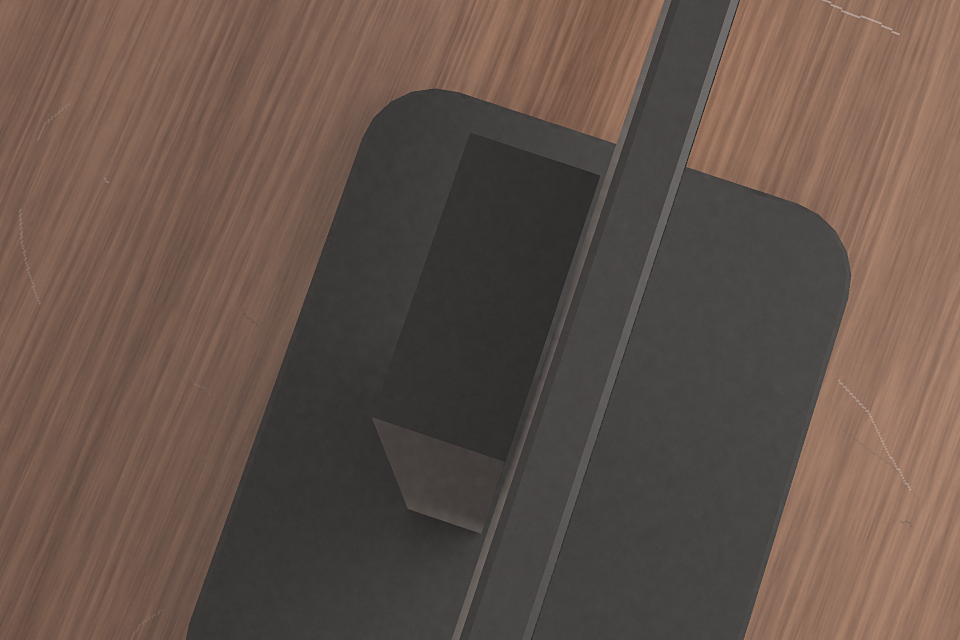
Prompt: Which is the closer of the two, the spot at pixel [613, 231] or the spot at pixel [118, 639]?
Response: The spot at pixel [613, 231].

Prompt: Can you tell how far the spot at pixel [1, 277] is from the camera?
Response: 61.3 cm.

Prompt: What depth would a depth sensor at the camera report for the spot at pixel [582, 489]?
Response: 59.5 cm.

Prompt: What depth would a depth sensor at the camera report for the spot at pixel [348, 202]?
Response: 60.9 cm.

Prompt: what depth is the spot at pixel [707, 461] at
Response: 59.7 cm.

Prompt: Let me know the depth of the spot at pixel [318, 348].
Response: 60.1 cm.

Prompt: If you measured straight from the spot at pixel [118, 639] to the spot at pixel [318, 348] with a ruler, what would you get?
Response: 11.4 cm.

